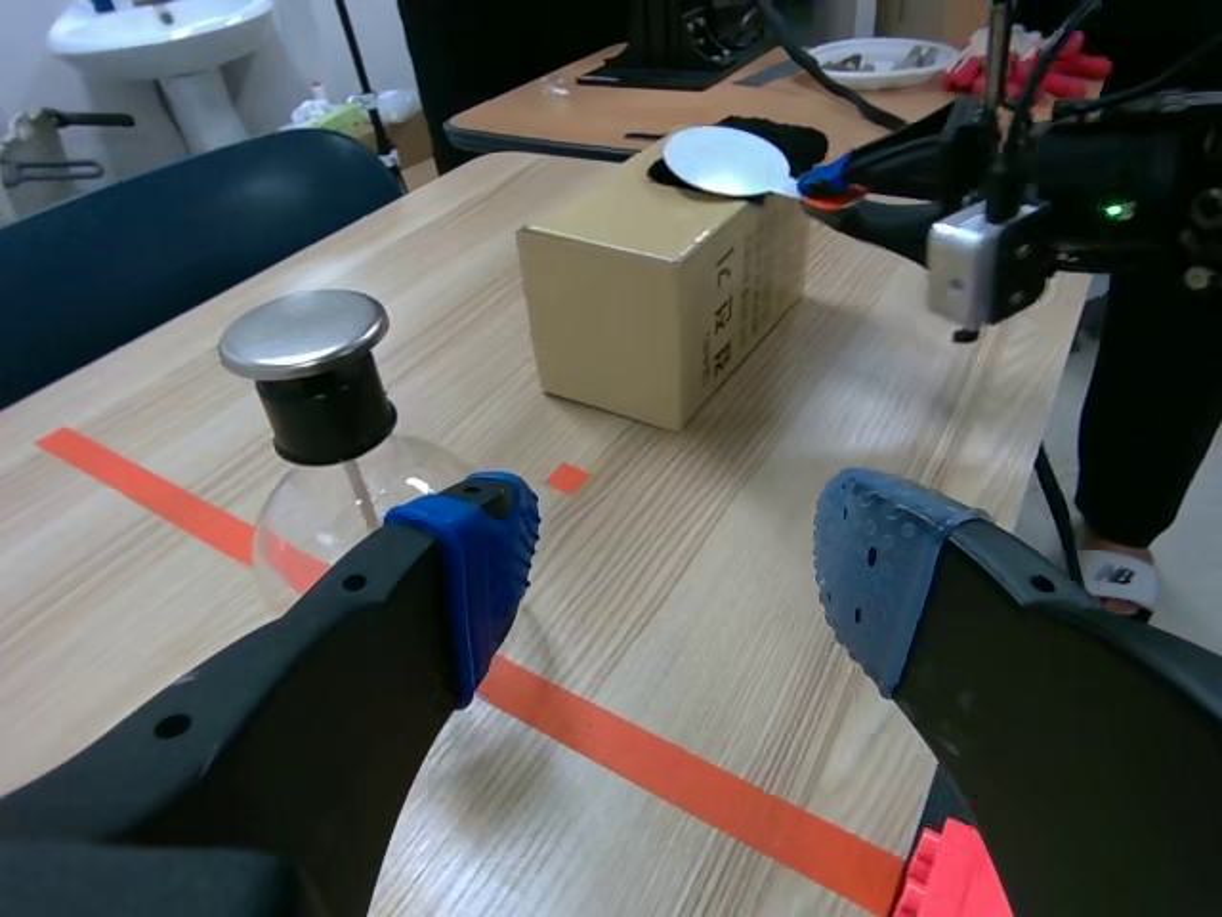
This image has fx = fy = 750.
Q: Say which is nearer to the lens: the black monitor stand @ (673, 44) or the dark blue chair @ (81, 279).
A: the dark blue chair
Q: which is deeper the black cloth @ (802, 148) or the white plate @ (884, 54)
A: the white plate
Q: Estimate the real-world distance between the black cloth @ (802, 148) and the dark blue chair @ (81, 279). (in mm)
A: approximately 542 millimetres
